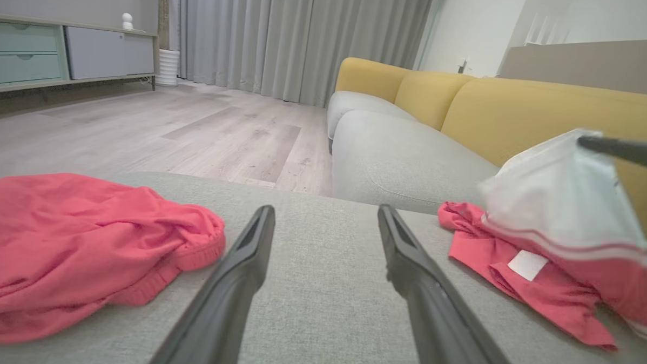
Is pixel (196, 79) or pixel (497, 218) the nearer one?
pixel (497, 218)
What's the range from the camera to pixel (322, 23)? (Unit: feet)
10.8 feet
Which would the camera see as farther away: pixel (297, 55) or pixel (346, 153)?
pixel (297, 55)
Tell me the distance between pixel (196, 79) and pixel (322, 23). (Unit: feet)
5.9 feet
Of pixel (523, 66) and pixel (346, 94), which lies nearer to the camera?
pixel (523, 66)
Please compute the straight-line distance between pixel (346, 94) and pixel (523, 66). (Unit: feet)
4.2 feet
